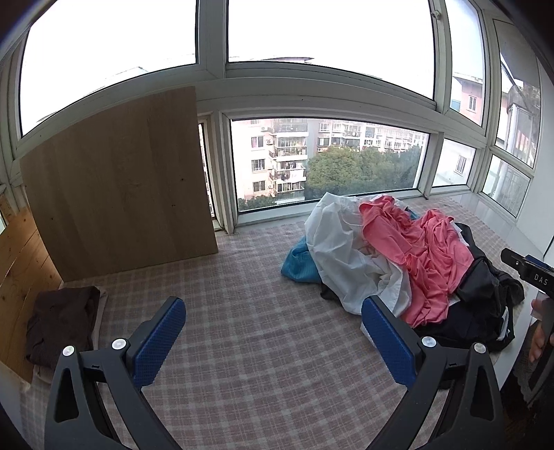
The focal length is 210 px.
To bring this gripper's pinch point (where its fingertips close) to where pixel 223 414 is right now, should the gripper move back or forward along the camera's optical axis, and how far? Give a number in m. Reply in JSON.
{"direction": "forward", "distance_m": 0.108}

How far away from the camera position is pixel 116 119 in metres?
0.309

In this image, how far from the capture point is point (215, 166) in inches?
20.00

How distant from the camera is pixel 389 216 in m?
0.456

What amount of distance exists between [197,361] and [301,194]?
582 millimetres

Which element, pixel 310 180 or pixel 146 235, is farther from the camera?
pixel 310 180

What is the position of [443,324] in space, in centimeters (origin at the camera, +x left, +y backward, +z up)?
(-32.6, -28.6, -17.3)

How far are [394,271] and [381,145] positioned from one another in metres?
0.544

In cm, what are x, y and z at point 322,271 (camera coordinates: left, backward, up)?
(-9.8, -43.0, -7.5)

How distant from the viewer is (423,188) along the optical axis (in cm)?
81.9

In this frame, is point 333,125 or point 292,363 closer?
point 292,363

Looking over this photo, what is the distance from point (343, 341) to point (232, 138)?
0.537 m

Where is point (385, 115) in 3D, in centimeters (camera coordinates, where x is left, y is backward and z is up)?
(-34.9, -52.5, 37.7)

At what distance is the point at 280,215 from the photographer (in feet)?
2.194

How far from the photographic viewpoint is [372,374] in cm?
28.5

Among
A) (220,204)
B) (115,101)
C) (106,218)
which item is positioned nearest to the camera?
(115,101)

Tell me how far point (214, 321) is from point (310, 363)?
0.658 ft

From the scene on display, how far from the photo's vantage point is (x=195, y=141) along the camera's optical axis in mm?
401

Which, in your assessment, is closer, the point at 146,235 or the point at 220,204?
the point at 146,235

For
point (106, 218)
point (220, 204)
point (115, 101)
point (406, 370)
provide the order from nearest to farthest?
point (406, 370)
point (115, 101)
point (106, 218)
point (220, 204)

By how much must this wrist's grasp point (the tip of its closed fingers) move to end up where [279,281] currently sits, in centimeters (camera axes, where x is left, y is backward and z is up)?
(-1.1, -34.0, -6.9)

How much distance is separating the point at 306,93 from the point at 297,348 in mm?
556

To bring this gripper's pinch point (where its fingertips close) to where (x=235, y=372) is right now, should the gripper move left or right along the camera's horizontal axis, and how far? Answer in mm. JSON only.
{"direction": "left", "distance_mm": 65}

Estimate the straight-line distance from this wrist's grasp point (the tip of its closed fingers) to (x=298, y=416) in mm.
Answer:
271

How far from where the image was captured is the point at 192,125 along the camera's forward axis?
1.248ft

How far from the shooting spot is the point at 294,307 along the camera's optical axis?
0.413 metres

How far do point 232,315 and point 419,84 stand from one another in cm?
103.5
